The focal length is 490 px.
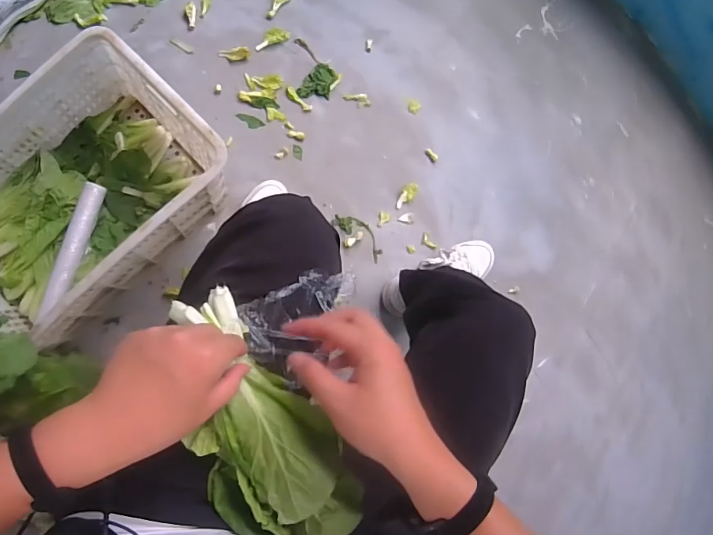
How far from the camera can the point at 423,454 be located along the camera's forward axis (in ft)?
1.153

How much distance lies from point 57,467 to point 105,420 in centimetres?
5.0

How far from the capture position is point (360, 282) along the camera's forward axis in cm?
104.6

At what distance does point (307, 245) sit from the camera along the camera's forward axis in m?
0.469

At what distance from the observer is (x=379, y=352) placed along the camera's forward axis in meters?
0.382

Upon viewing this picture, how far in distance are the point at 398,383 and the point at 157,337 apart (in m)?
0.187

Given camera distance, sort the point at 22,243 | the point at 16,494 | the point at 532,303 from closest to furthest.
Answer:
the point at 16,494
the point at 22,243
the point at 532,303

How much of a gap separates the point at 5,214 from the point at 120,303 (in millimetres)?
314

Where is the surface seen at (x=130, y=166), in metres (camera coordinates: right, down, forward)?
(-0.442, -0.205, 0.881)

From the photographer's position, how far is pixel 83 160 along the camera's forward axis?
0.880 metres

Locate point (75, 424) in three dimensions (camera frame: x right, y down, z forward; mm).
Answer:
(-188, 113, 284)

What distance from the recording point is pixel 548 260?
1.204m

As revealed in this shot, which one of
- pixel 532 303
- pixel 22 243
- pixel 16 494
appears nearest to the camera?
pixel 16 494

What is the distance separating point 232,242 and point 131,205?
531 millimetres

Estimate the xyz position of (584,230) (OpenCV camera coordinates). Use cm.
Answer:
(64.6, -9.6, 124.7)

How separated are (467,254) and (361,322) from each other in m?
0.690

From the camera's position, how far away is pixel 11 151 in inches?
29.14

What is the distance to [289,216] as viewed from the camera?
18.89 inches

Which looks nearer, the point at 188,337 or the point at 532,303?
the point at 188,337

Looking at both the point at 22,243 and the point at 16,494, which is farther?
the point at 22,243

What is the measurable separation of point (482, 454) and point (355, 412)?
24.7 centimetres

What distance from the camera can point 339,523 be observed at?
389mm

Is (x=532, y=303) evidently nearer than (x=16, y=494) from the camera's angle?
No
